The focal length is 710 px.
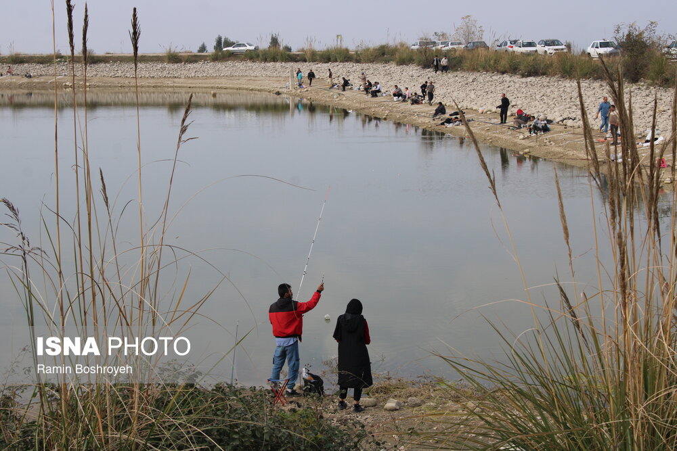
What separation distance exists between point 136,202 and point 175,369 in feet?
43.1

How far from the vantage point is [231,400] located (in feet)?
11.4

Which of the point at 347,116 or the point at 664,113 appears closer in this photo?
the point at 664,113

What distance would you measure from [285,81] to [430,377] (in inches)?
2120

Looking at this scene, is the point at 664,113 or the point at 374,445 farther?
the point at 664,113

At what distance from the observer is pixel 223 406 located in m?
3.44

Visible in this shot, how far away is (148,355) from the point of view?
325 cm

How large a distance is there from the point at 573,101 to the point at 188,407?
91.7 feet

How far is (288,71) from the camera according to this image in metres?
62.5

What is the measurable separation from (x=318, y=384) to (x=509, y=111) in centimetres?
2644

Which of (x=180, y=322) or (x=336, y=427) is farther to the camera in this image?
(x=180, y=322)

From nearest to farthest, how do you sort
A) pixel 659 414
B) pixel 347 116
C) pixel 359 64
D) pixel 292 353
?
pixel 659 414 → pixel 292 353 → pixel 347 116 → pixel 359 64

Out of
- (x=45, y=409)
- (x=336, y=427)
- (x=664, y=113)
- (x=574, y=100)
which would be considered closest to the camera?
(x=45, y=409)

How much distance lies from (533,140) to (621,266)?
2322 centimetres

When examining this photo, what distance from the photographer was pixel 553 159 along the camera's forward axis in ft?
71.9

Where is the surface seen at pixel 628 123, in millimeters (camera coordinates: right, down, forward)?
(996, -351, 2441)

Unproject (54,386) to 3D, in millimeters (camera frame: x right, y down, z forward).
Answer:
(-1256, 713, 3145)

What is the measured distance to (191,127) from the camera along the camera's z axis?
32.4 m

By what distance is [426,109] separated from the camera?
35344 millimetres

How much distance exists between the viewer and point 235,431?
3.26m

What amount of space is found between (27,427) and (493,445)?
74.4 inches

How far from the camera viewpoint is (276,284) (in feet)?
33.6

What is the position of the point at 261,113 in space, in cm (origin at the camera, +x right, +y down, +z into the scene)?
(-425, -618, 3934)
